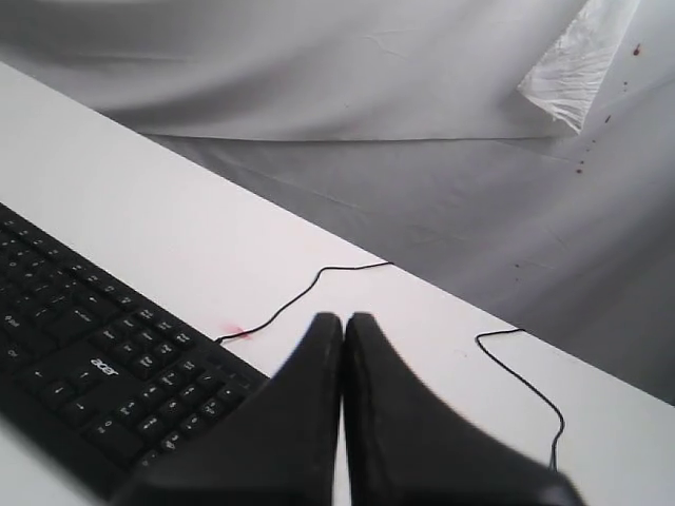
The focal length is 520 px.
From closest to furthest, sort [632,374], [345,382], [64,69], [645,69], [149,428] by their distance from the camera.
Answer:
[345,382] < [149,428] < [645,69] < [632,374] < [64,69]

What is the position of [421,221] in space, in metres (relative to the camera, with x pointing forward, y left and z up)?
(1.255, -0.204, 0.023)

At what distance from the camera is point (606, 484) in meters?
0.470

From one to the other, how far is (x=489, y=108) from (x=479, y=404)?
0.780 m

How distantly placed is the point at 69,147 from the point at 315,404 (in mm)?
731

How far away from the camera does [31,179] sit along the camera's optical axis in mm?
595

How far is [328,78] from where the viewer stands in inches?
47.78

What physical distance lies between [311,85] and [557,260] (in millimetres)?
695

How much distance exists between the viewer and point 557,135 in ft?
3.632

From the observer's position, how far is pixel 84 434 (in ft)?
1.045

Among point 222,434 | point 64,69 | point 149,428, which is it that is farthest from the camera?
point 64,69

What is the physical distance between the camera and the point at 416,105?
1176mm

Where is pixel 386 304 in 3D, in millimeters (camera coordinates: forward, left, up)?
(622, -60, -87)

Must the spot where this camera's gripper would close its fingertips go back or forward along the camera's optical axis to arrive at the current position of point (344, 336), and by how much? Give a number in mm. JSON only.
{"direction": "back", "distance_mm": 17}

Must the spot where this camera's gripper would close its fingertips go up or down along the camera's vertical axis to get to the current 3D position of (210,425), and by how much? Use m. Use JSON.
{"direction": "down", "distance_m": 0.098}

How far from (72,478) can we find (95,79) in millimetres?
1304

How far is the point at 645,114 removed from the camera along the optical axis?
104.8cm

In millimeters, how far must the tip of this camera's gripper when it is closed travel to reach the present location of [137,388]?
289

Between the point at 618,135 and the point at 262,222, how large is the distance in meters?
0.795

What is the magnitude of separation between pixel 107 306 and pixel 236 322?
0.120 metres

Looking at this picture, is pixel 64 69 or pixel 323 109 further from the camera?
pixel 64 69

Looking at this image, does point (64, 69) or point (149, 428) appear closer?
point (149, 428)

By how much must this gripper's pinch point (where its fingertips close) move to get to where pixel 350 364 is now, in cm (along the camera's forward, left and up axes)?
(-2.5, -0.1, 0.9)

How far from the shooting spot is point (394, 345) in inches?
21.71

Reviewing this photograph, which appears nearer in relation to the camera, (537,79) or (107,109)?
(537,79)

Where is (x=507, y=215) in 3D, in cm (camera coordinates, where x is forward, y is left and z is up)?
(118.8, -39.0, 3.6)

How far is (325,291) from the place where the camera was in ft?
1.966
